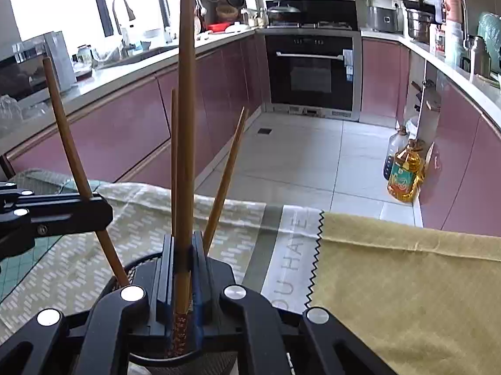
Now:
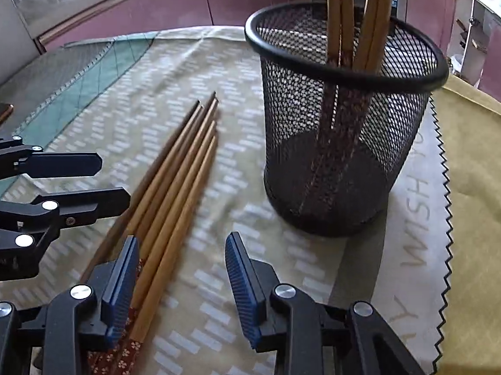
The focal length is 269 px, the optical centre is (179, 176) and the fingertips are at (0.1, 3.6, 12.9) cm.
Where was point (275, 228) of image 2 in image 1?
out of view
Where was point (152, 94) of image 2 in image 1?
[84, 260]
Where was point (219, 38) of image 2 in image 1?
[140, 204]
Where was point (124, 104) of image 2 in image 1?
[65, 267]
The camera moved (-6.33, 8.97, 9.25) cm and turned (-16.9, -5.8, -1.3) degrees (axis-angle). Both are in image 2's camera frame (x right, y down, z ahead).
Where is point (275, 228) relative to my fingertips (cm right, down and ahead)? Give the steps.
Match in image 1: out of view, so can't triangulate
Estimated depth ≈ 13.9 cm
Right of the camera ≈ 5.2 cm
Down from the camera ≈ 2.8 cm
Offset = (right, down, depth) - fingertips = (5.2, 2.8, 13.9) - (0.1, 3.6, 12.9) = (5.1, -0.8, 1.0) cm
Would the fingertips close on that exact spot? no
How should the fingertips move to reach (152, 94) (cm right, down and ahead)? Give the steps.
Match in image 1: (84, 260)
Lens distortion: too large to triangulate
Estimated depth ≈ 26.0 cm
Right of the camera ≈ -2.8 cm
Down from the camera ≈ -8.2 cm
Offset = (right, down, depth) - fingertips = (-2.8, -8.2, 26.0) - (0.1, 3.6, 12.9) = (-2.9, -11.8, 13.1) cm
Would the fingertips close on that exact spot? no
